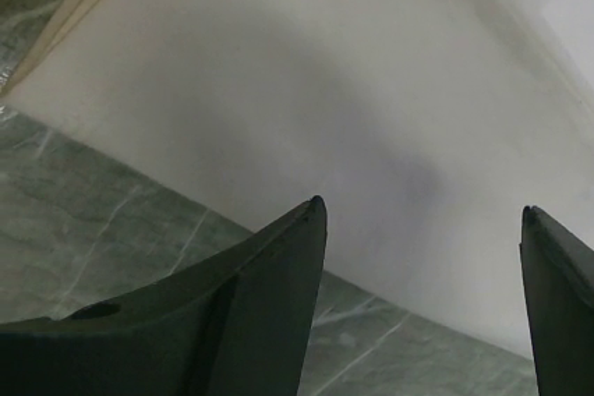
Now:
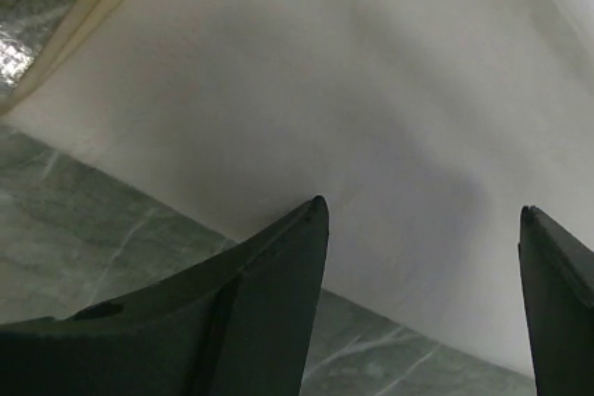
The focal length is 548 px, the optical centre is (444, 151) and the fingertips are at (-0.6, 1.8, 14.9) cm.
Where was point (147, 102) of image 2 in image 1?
[131, 84]
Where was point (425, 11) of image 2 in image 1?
[379, 4]
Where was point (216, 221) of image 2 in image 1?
[199, 195]
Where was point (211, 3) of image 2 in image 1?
out of view
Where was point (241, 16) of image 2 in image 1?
[213, 7]
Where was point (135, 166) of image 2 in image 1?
[122, 142]
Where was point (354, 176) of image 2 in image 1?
[325, 158]
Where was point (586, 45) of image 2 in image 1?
[526, 33]
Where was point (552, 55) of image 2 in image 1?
[496, 42]
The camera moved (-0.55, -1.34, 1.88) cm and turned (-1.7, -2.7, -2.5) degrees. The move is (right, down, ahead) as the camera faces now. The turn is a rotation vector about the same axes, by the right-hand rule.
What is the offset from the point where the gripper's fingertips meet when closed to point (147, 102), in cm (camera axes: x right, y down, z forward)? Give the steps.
Same point in image 1: (131, 84)
Lens distortion: small
Corrected for the turn = (131, 84) rotated by (1.7, 2.7, 2.5) degrees = (167, 57)
Parallax in y = 57 - 102 = -45 px
Pixels from centre = 57 - 151 = -94 px
Depth = (focal length × move down - pixels from centre × move ahead) / parallax = (548 × (-1.34) - (-94) × 1.88) / (-45) = (-734.32 - (-176.72)) / (-45) = -557.6 / (-45) = 12.4 cm
Right of the camera = (x - centre x) × depth / focal length = (147 - 444) × 12.4 / 548 = -6.7 cm
Down from the camera = (y - centre y) × depth / focal length = (102 - 151) × 12.4 / 548 = -1.1 cm
From the fingertips = (right, down, depth) - fingertips = (-6.7, -1.1, 12.4) - (-0.6, 1.8, 14.9) = (-6.1, -2.9, -2.5) cm
Between the fingers? no
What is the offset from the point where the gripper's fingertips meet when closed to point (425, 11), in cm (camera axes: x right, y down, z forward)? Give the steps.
Same point in image 1: (379, 4)
Lens distortion: small
Corrected for the turn = (379, 4) rotated by (1.7, 2.7, 2.5) degrees = (411, -15)
Parallax in y = -15 - 11 = -26 px
Pixels from centre = -15 - 151 = -166 px
Depth = (focal length × move down - pixels from centre × move ahead) / parallax = (548 × (-1.34) - (-166) × 1.88) / (-26) = (-734.32 - (-312.08)) / (-26) = -422.24 / (-26) = 16.2 cm
Right of the camera = (x - centre x) × depth / focal length = (425 - 444) × 16.2 / 548 = -0.6 cm
Down from the camera = (y - centre y) × depth / focal length = (11 - 151) × 16.2 / 548 = -4.1 cm
From the fingertips = (right, down, depth) - fingertips = (-0.6, -4.1, 16.2) - (-0.6, 1.8, 14.9) = (0.0, -5.9, 1.3) cm
Between the fingers? no
